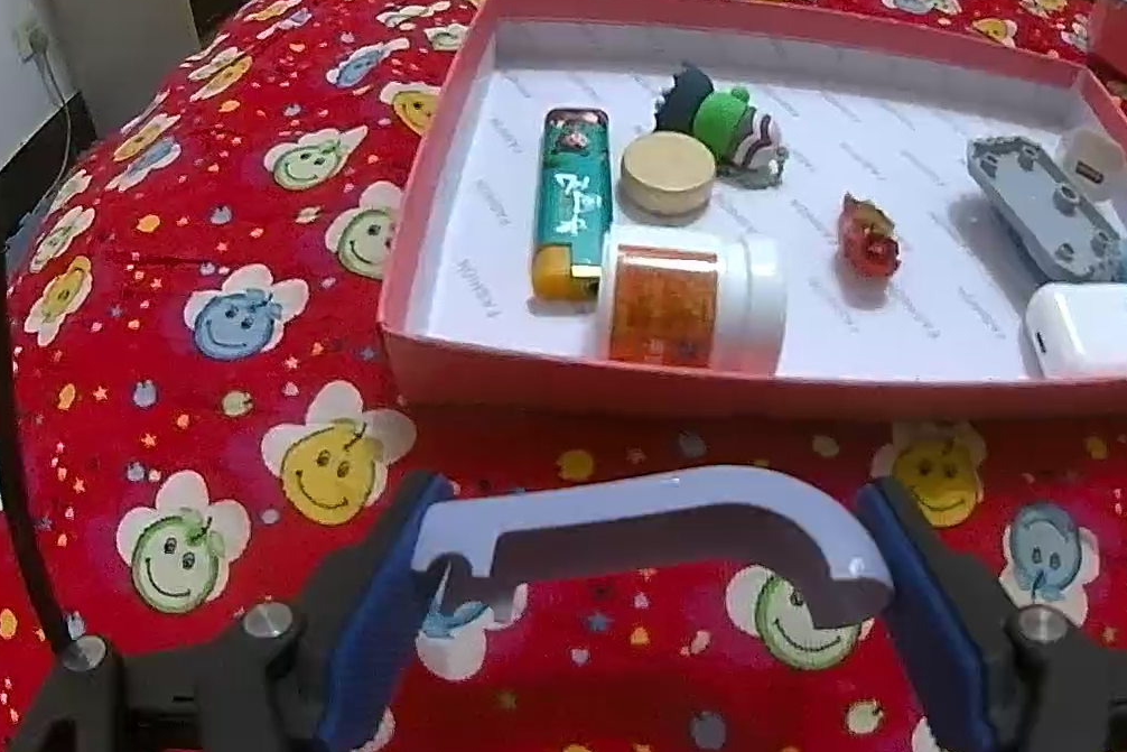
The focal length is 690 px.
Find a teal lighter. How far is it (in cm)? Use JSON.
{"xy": [575, 207], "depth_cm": 20.6}
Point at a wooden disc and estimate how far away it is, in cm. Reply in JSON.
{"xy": [668, 172], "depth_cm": 21.8}
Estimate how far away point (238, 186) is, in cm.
21.7
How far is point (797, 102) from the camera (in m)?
0.27
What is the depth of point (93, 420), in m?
0.15
